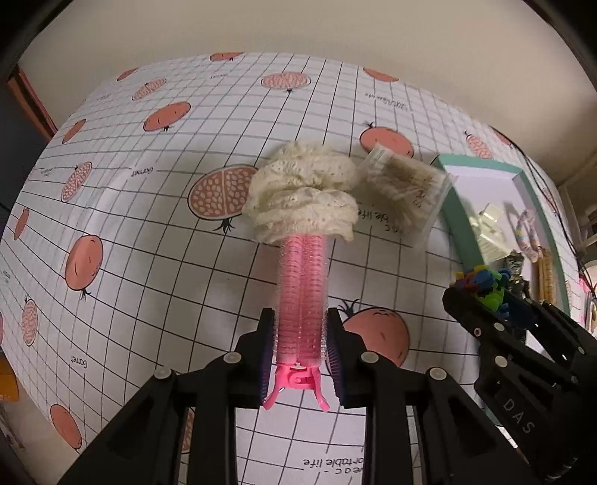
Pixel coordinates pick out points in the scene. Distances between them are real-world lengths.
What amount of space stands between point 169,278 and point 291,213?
116 millimetres

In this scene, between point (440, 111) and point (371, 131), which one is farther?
point (440, 111)

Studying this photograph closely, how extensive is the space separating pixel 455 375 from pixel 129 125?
0.499 meters

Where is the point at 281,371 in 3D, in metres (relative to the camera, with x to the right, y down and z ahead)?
(-0.008, 0.059, 0.108)

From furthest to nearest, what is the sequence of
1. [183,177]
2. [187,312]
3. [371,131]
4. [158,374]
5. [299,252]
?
[371,131], [183,177], [187,312], [299,252], [158,374]

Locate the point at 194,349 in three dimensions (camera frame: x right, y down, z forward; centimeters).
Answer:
(-7.7, 7.0, 15.1)

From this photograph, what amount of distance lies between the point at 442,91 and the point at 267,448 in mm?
597

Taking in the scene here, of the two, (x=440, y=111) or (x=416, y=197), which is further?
(x=440, y=111)

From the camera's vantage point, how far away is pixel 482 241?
0.165m

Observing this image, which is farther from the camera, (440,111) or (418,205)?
(440,111)

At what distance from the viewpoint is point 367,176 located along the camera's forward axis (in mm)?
175

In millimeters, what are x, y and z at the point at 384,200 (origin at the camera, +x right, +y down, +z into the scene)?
(73, -47, 181)

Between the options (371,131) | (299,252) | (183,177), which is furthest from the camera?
(371,131)

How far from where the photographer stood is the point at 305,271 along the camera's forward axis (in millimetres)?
116

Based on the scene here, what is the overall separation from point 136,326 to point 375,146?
10.29 inches

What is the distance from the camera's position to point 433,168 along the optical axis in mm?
176

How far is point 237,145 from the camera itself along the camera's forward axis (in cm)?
21.4

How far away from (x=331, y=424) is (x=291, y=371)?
7.9 centimetres

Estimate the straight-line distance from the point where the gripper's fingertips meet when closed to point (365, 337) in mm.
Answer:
66

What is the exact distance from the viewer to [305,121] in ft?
0.757

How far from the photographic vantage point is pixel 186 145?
0.213m

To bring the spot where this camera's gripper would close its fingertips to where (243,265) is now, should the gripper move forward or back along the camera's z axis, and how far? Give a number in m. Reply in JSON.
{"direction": "forward", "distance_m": 0.043}

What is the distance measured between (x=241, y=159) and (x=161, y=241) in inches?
4.26

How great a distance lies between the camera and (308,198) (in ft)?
0.445

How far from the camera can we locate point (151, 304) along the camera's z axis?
0.158 m

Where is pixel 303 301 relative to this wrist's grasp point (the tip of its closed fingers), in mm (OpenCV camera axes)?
(3, -13, -21)

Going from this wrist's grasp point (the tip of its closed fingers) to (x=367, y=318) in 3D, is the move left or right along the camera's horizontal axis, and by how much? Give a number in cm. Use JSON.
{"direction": "right", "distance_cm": 5.4}
